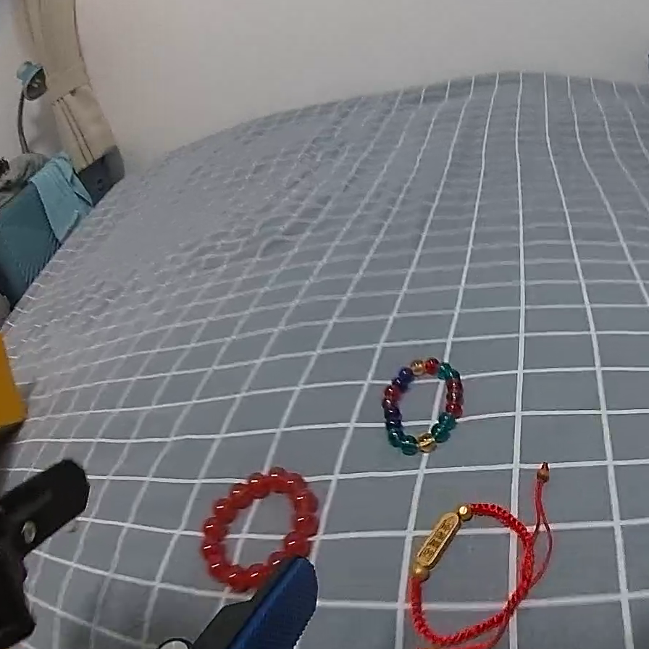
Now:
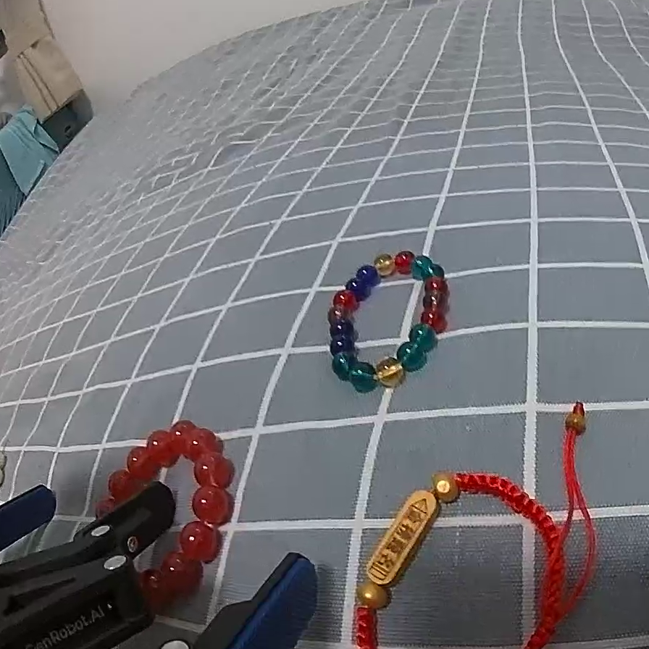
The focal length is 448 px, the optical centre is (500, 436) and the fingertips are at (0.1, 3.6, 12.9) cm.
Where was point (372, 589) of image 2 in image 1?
[420, 568]
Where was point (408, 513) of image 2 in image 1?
[442, 525]
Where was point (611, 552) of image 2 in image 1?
[562, 549]
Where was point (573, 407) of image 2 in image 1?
[541, 466]
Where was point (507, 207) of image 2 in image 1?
[503, 323]
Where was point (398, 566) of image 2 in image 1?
[435, 555]
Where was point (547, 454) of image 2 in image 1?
[525, 493]
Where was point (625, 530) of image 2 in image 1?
[570, 536]
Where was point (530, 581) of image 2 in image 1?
[513, 565]
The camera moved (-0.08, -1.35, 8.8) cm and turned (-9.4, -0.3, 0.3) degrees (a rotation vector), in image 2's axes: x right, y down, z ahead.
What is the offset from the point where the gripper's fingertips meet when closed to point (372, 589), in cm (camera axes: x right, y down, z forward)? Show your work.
In image 1: (420, 568)
Lens distortion: large, but it mostly cancels out here
Corrected for the turn = (420, 568) rotated by (9.4, 0.3, -0.3) degrees = (426, 491)
Parallax in y = 491 - 589 = -98 px
Pixels from centre = 491 - 436 = 55 px
Depth = (focal length * move down - pixels from centre * move ahead) / parallax = (448 * (-1.35) - 55 * 8.8) / (-98) = (-604.8 - 484) / (-98) = -1088.8 / (-98) = 11.1 cm
Right of the camera ~ -3.4 cm
Down from the camera ~ 4.1 cm
Offset = (right, down, depth) - fingertips = (-3.4, 4.1, 11.1) - (0.1, 3.6, 12.9) = (-3.5, 0.5, -1.8) cm
Between the fingers? maybe
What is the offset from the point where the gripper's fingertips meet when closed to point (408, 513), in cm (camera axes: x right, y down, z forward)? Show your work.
In image 1: (442, 525)
Lens distortion: small
Corrected for the turn = (442, 525) rotated by (9.4, 0.3, -0.3) degrees = (446, 451)
Parallax in y = 451 - 513 = -62 px
Pixels from centre = 451 - 436 = 15 px
Depth = (focal length * move down - pixels from centre * move ahead) / parallax = (448 * (-1.35) - 15 * 8.8) / (-62) = (-604.8 - 132) / (-62) = -736.8 / (-62) = 11.9 cm
Right of the camera = (x - centre x) * depth / focal length = (408 - 500) * 11.9 / 448 = -2.4 cm
Down from the camera = (y - centre y) * depth / focal length = (513 - 436) * 11.9 / 448 = 2.0 cm
Offset = (right, down, depth) - fingertips = (-2.4, 2.0, 11.9) - (0.1, 3.6, 12.9) = (-2.5, -1.6, -1.0) cm
Between the fingers? maybe
